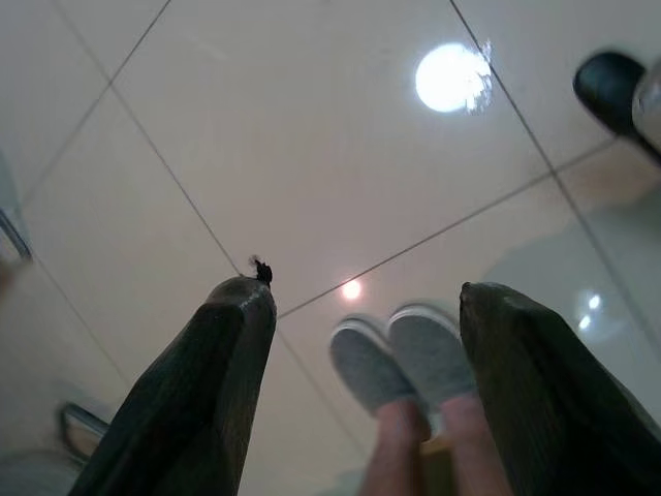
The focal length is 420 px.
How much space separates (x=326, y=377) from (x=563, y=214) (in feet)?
1.64

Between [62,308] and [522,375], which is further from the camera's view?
[62,308]

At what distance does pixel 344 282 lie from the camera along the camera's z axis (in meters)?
0.74

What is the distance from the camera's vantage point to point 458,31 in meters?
0.57

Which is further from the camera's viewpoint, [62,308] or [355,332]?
[62,308]

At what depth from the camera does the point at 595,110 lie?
0.54 meters

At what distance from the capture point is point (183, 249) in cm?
88.7

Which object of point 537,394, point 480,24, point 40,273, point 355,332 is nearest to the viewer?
point 537,394

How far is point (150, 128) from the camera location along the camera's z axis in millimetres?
816

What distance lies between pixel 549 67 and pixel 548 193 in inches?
6.69

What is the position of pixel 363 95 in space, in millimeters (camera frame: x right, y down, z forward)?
(47, -240, 644)

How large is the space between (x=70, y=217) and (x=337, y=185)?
691 mm

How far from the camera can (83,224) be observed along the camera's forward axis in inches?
38.60

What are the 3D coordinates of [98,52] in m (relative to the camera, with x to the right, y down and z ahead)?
(-0.456, -0.392, 0.815)

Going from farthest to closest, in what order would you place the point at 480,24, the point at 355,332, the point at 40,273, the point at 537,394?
1. the point at 40,273
2. the point at 355,332
3. the point at 480,24
4. the point at 537,394

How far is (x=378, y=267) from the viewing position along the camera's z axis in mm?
701

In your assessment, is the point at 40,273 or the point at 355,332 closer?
the point at 355,332

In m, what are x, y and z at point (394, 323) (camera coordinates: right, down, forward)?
(0.103, 0.120, 0.704)

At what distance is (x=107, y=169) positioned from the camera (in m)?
0.89

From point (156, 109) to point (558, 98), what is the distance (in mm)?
689

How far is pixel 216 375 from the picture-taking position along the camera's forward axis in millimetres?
64

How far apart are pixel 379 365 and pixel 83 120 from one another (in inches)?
30.73

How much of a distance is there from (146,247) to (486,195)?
70.9 cm
